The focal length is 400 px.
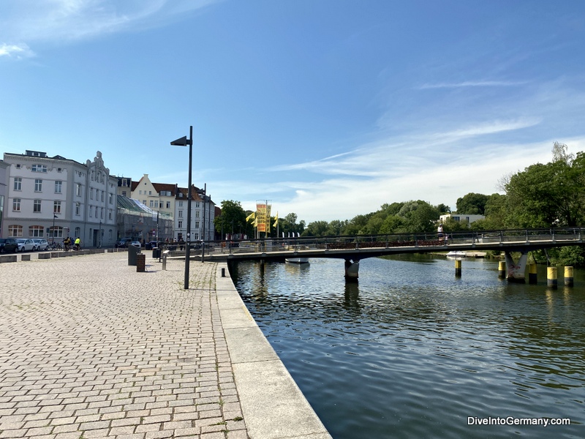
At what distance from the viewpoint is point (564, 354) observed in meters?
12.0

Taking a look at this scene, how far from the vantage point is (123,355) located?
22.5 feet

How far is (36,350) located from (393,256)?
76.9 meters

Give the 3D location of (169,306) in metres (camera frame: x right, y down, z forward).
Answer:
(-3.64, 2.58, 11.84)

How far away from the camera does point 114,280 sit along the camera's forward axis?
733 inches

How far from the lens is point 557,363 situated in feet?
36.7

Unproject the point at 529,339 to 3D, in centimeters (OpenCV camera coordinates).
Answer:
(816, 414, 1379)

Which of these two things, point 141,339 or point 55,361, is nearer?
point 55,361

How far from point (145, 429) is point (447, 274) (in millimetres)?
41264

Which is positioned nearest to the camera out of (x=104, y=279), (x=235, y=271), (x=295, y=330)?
(x=295, y=330)

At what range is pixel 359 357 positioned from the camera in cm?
1096

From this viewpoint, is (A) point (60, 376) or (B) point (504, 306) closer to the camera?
(A) point (60, 376)

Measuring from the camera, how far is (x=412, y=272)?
43156mm

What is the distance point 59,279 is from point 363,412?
1672 cm

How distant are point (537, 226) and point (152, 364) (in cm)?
5297

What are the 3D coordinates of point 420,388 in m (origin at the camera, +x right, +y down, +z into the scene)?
(2.75, 3.65, 8.65)

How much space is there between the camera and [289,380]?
223 inches

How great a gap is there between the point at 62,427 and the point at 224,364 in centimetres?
256

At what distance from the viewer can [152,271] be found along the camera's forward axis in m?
24.1

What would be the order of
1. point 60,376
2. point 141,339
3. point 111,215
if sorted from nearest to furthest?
1. point 60,376
2. point 141,339
3. point 111,215

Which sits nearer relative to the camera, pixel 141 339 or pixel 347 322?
pixel 141 339

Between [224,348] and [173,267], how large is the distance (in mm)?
20940

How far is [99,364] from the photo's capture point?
20.9ft
